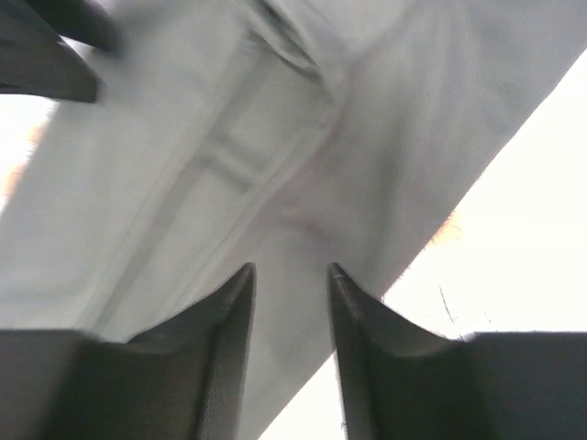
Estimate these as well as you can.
Right now, the grey cloth @ [294, 137] is 9.0 cm from the gripper tips.
